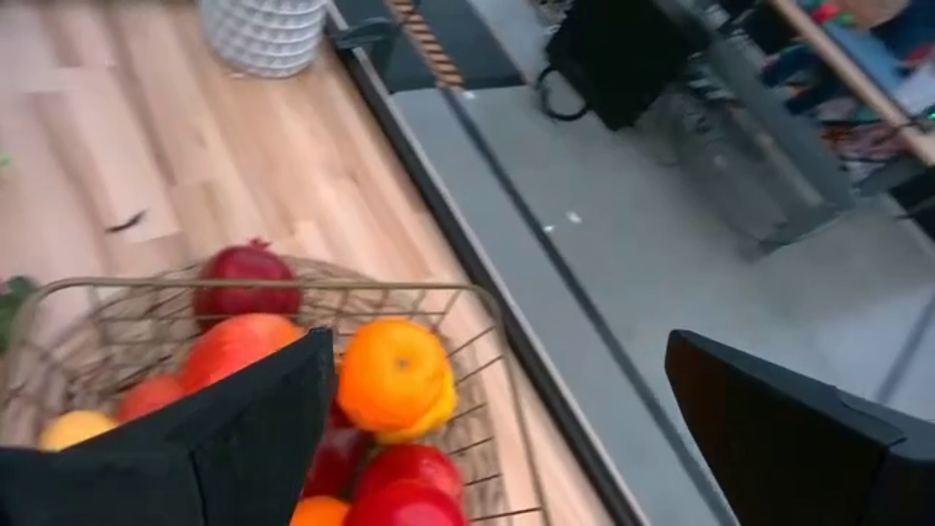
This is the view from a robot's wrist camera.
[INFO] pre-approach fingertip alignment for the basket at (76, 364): 0.288 m left / 0.129 m down
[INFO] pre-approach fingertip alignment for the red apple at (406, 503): 0.043 m left / 0.163 m down
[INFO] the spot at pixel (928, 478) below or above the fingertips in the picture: below
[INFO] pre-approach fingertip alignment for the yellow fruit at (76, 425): 0.209 m left / 0.106 m down
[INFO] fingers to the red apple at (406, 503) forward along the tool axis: 0.106 m
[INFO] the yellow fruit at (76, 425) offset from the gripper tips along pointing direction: 0.100 m
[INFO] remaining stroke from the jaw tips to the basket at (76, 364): 0.194 m
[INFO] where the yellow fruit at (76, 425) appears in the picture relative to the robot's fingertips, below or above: below
